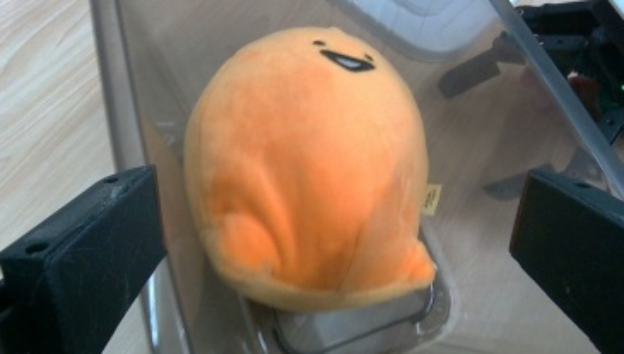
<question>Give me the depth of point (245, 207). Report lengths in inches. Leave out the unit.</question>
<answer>5.3</answer>
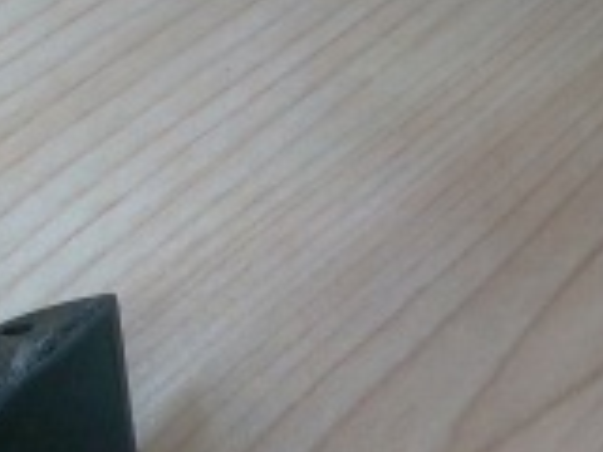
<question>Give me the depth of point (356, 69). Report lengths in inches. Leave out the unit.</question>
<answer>4.9</answer>
